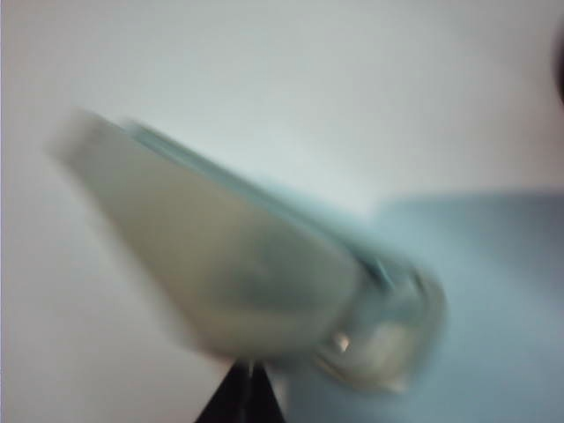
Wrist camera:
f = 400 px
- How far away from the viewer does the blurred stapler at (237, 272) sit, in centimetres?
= 14.2
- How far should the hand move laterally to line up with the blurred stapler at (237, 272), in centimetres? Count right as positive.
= -1.0
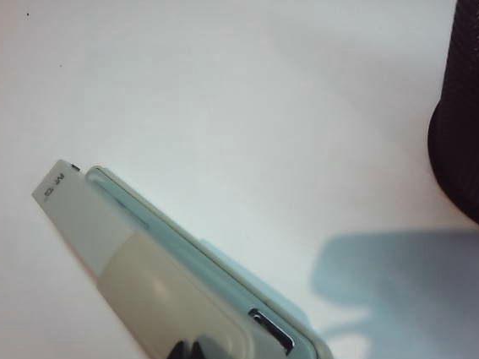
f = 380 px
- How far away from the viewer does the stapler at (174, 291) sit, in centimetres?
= 11.4
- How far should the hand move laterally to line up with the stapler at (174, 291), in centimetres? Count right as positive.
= -0.6
